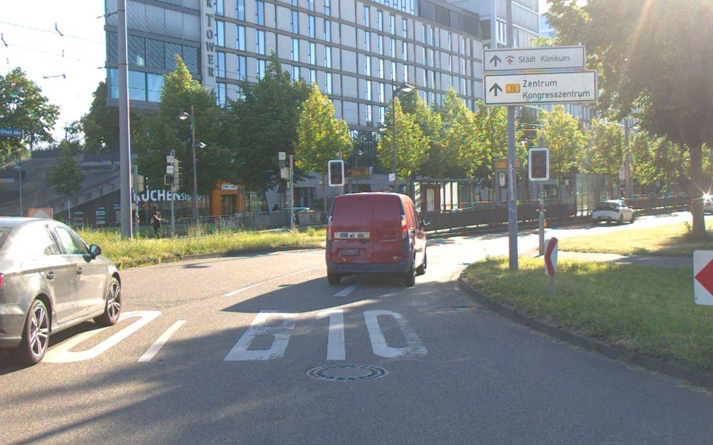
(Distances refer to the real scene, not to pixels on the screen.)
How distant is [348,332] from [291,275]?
25.0 feet

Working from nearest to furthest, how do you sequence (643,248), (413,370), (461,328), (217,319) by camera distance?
(413,370) → (461,328) → (217,319) → (643,248)

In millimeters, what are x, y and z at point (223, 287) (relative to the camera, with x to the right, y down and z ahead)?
(-2582, 1194, 15226)

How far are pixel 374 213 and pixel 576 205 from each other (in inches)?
1539

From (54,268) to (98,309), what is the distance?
1685mm

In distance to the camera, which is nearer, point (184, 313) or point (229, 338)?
point (229, 338)

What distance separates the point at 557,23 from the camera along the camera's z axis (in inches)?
955

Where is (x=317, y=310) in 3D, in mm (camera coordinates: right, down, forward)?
(-587, 1266, 11806)

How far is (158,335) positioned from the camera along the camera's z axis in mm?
9578

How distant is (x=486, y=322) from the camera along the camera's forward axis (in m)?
10.5

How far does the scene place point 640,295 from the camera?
39.0ft

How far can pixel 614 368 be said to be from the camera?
748 cm

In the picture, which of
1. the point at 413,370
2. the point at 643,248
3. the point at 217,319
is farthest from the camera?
the point at 643,248

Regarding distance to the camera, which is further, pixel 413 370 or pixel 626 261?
pixel 626 261

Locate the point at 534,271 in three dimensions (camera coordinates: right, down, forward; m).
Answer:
(3.57, 0.94, 15.76)

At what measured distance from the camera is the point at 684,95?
947 inches

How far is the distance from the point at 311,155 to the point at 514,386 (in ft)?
137

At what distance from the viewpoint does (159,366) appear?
25.8 ft

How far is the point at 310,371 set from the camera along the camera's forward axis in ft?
24.6

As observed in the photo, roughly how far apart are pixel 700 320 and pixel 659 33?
15408 millimetres

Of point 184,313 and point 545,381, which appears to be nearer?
point 545,381

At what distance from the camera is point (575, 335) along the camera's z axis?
29.4ft

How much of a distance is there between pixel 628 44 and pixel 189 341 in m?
18.7
